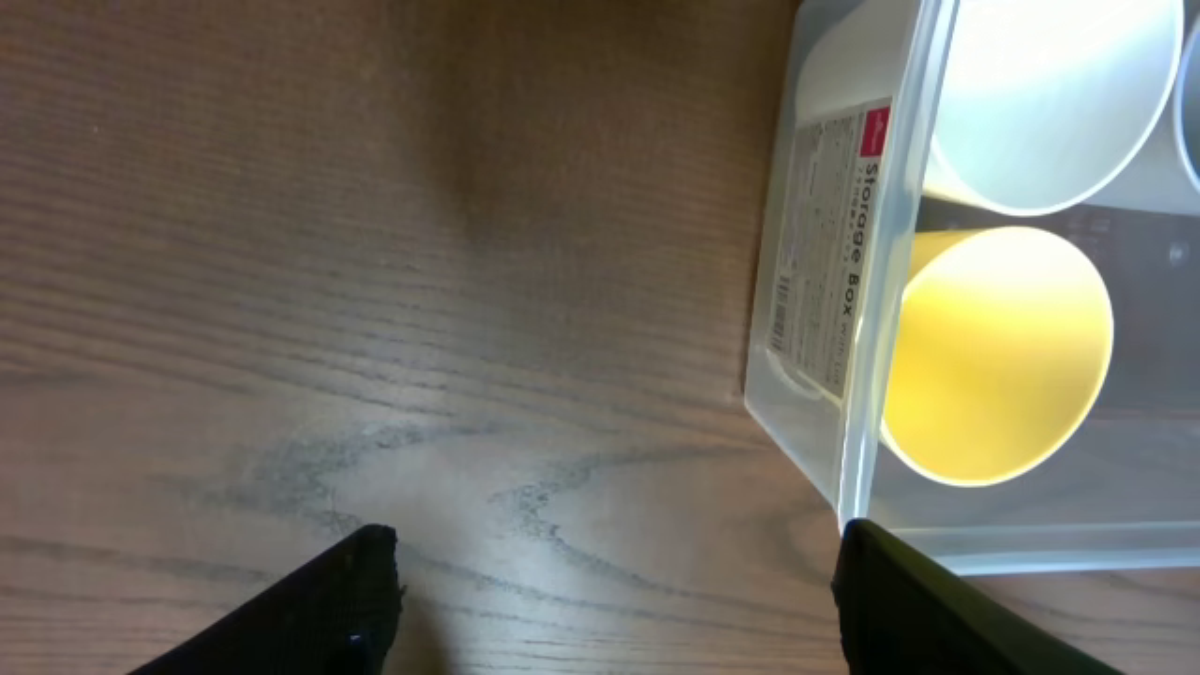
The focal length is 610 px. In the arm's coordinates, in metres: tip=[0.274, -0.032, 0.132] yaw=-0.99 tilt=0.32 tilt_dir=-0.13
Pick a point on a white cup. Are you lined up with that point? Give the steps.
White cup: at (1155, 186)
Going straight down, the gripper lands at: (523, 344)
Error right in the picture ≈ 0.280 m
Error up in the picture ≈ 0.065 m
Picture right, in the arm's axes = (cos(yaw), sin(yaw)) = (cos(-0.99), sin(-0.99)) = (0.549, -0.836)
Picture up, in the arm's axes = (-sin(yaw), cos(yaw)) = (0.836, 0.549)
Move = error right × picture right + error up × picture up = 0.280 × (0.549, -0.836) + 0.065 × (0.836, 0.549) = (0.208, -0.198) m
New position = tip + move = (0.274, -0.032) + (0.208, -0.198) = (0.482, -0.230) m
Distance to move = √(0.208² + (-0.198)²) = 0.287 m
Lined up (within 0.02 m)? 0.287 ≥ 0.02, so no
